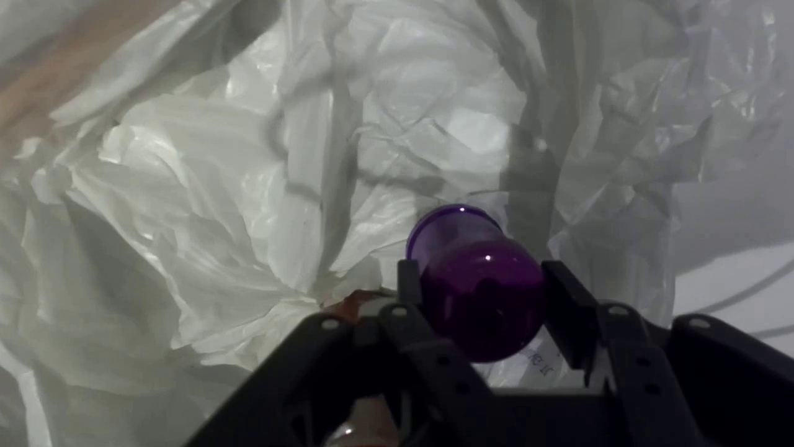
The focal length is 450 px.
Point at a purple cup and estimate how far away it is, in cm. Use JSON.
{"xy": [484, 294], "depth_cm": 15.0}
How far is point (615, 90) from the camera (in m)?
0.141
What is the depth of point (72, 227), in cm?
19.1
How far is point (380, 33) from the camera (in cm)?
17.0
